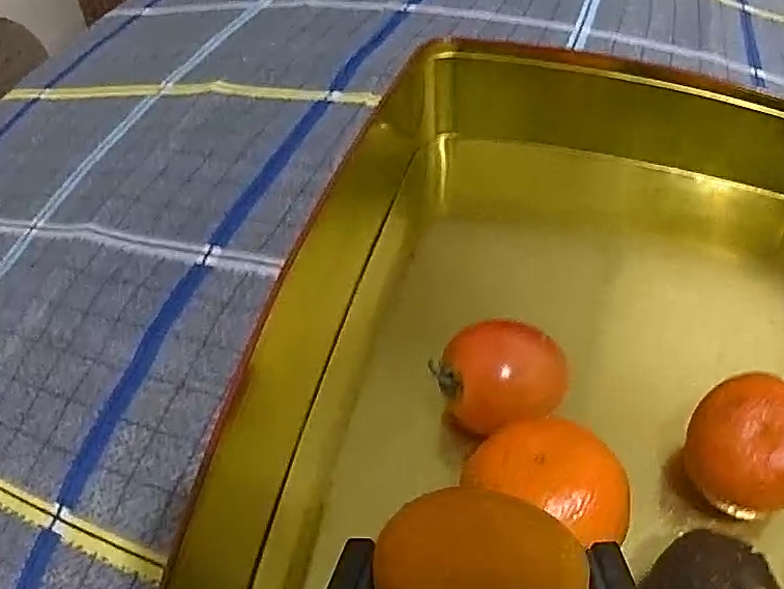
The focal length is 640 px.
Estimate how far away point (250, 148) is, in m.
0.252
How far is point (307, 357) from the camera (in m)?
0.168
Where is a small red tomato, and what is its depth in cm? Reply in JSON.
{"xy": [502, 369], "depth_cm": 15.8}
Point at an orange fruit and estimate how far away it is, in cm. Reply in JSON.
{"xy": [554, 464], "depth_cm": 13.9}
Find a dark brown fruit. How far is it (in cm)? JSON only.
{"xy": [715, 580], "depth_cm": 12.9}
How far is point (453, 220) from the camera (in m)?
0.225
